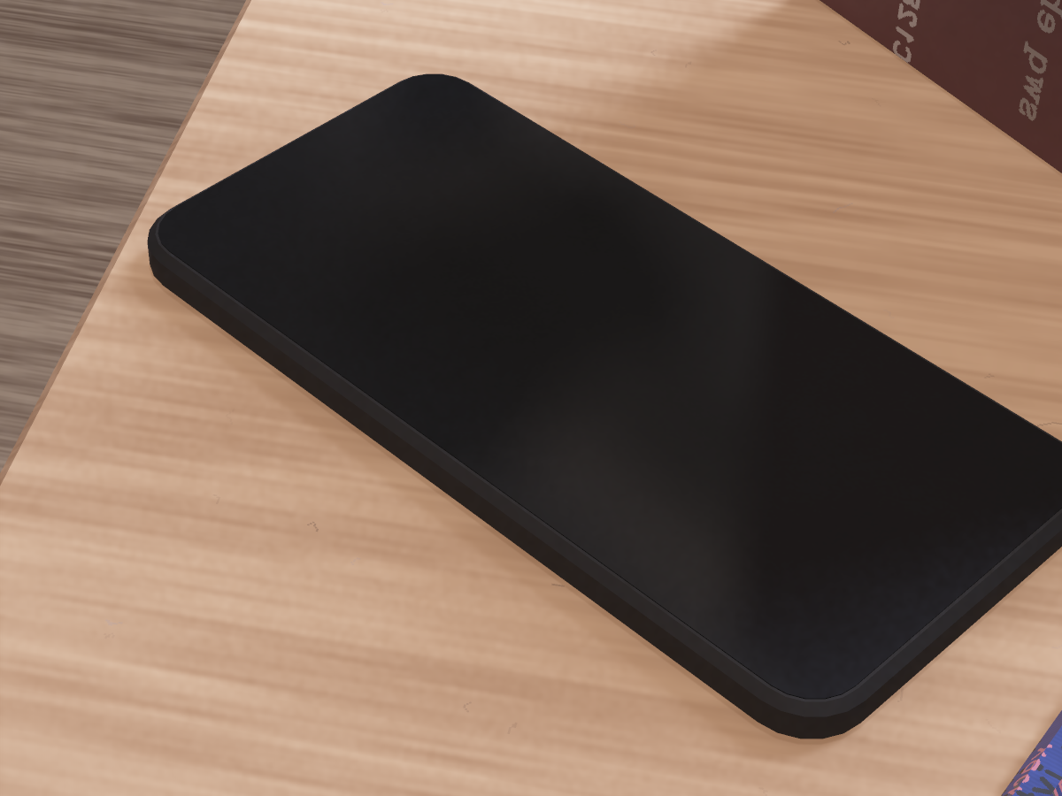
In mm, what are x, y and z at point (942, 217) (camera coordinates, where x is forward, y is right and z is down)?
(433, 75, -33)

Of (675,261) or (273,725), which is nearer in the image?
(273,725)

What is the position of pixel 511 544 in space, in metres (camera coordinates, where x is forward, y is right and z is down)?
(0.370, -0.003, 0.023)

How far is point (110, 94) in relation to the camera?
5.343 feet

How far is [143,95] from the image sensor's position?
1.628 metres

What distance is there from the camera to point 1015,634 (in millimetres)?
359

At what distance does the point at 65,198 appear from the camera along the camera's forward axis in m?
1.544

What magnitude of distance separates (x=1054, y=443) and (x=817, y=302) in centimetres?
4.8

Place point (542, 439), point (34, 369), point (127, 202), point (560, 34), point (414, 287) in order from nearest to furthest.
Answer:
1. point (542, 439)
2. point (414, 287)
3. point (560, 34)
4. point (34, 369)
5. point (127, 202)

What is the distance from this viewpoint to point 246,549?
1.208 ft

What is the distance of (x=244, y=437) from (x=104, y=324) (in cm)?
3.8

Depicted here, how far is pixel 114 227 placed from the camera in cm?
152.3

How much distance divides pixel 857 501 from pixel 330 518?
82 millimetres

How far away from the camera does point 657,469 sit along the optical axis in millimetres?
372

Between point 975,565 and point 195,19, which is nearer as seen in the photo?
point 975,565

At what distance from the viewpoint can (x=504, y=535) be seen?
0.369 m
